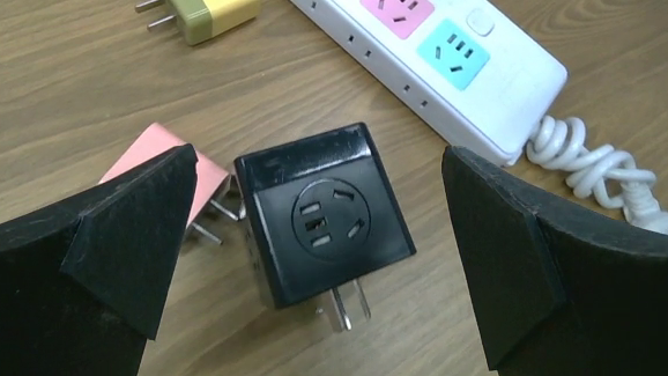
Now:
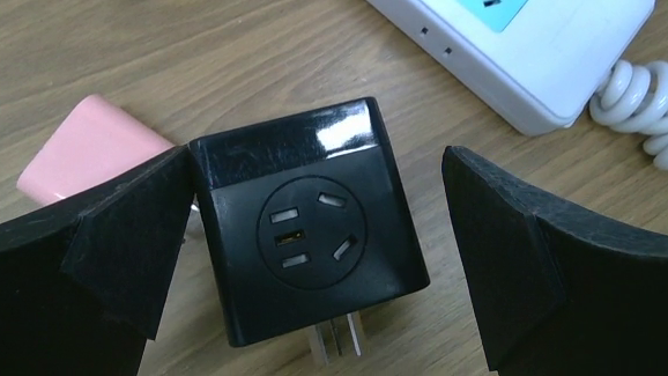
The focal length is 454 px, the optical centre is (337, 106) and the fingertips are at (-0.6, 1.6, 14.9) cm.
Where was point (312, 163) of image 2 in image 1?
[327, 170]
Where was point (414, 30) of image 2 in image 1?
[398, 88]
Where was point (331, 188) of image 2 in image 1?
[342, 187]
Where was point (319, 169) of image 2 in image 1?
[332, 174]
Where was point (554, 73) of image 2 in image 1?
[501, 121]
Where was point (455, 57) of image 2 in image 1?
[430, 108]
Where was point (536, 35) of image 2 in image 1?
[488, 93]
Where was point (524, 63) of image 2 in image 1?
[480, 113]
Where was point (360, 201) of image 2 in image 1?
[363, 195]
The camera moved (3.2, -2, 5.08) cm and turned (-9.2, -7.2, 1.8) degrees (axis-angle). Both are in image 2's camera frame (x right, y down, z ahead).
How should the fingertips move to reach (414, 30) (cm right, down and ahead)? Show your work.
Same point in image 1: (398, 88)
Lens distortion: small
With the camera's turn undone = (398, 88) rotated by (9.2, 7.2, -1.8) degrees = (458, 9)
Parallax in x = 458 - 414 = 44 px
Pixels from centre = 458 - 337 = 121 px
Depth = (focal length · move right - pixels from centre · move ahead) / parallax = (454 · 3.2 - 121 · 5.08) / 44 = (1452.8 - 614.68) / 44 = 838.12 / 44 = 19.0 cm
Right of the camera = (x - centre x) · depth / focal length = (414 - 337) · 19.0 / 454 = 3.2 cm
Down from the camera = (y - centre y) · depth / focal length = (30 - 106) · 19.0 / 454 = -3.2 cm
From the fingertips = (right, down, depth) - fingertips = (3.2, -3.2, 19.0) - (-0.6, 1.6, 14.9) = (3.8, -4.8, 4.1) cm
Between the fingers? no
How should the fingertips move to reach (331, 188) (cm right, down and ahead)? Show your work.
Same point in image 1: (342, 187)
Lens distortion: small
With the camera's turn undone = (342, 187) rotated by (9.2, 7.2, -1.8) degrees = (400, 112)
Parallax in y = 112 - 188 = -76 px
Pixels from centre = 112 - 106 = 6 px
Depth = (focal length · move down - pixels from centre · move ahead) / parallax = (454 · (-2) - 6 · 5.08) / (-76) = (-908 - 30.48) / (-76) = -938.48 / (-76) = 12.3 cm
Right of the camera = (x - centre x) · depth / focal length = (331 - 337) · 12.3 / 454 = -0.2 cm
Down from the camera = (y - centre y) · depth / focal length = (188 - 106) · 12.3 / 454 = 2.2 cm
From the fingertips = (right, down, depth) - fingertips = (-0.2, 2.2, 12.3) - (-0.6, 1.6, 14.9) = (0.4, 0.6, -2.6) cm
Between the fingers? maybe
